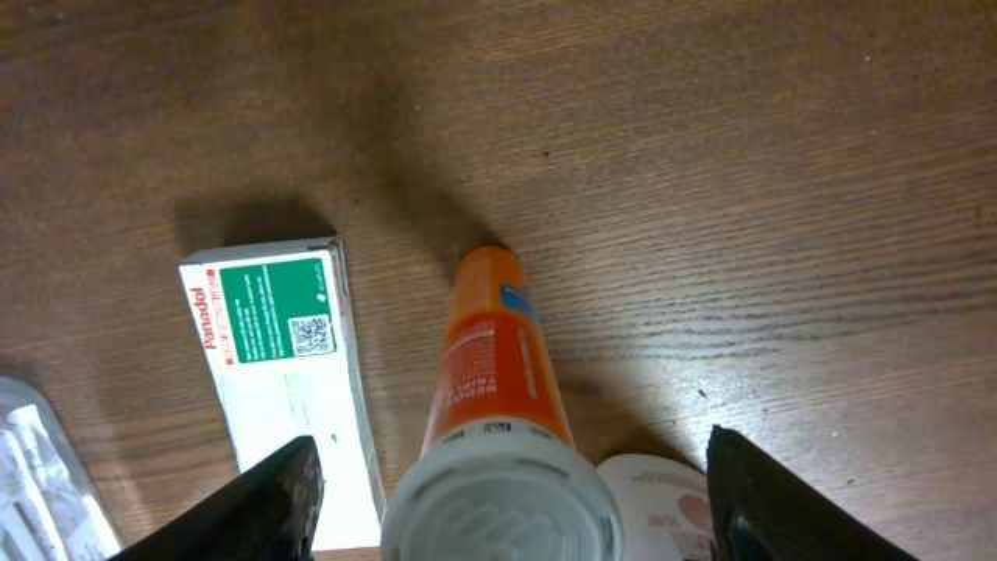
the white cap located at 503,499 distance from fingertips (cm): 3
the box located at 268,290 distance from fingertips (cm): 11
